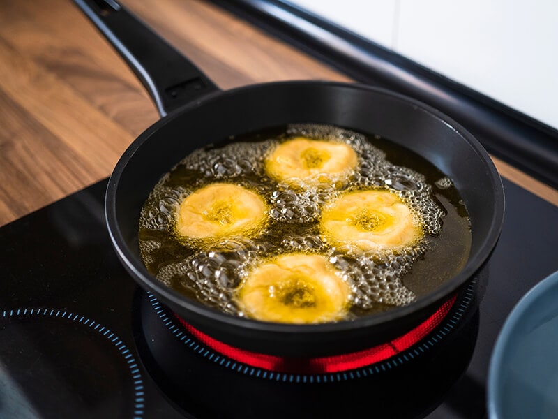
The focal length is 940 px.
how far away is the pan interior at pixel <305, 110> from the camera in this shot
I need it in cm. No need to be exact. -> The estimated depth of the pan interior at pixel <305, 110> from the camera is 77 centimeters.
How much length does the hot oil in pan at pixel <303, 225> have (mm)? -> End to end, the hot oil in pan at pixel <303, 225> spans about 237 millimeters.
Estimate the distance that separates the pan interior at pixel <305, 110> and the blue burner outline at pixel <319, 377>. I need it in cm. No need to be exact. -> The straight-line distance between the pan interior at pixel <305, 110> and the blue burner outline at pixel <319, 377> is 25 centimeters.
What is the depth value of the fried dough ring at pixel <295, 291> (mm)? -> The fried dough ring at pixel <295, 291> has a depth from the camera of 625 millimeters.
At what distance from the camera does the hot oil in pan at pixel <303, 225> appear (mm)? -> In this image, the depth of the hot oil in pan at pixel <303, 225> is roughly 690 millimeters.
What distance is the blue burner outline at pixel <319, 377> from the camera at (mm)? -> The blue burner outline at pixel <319, 377> is at a depth of 620 millimeters.
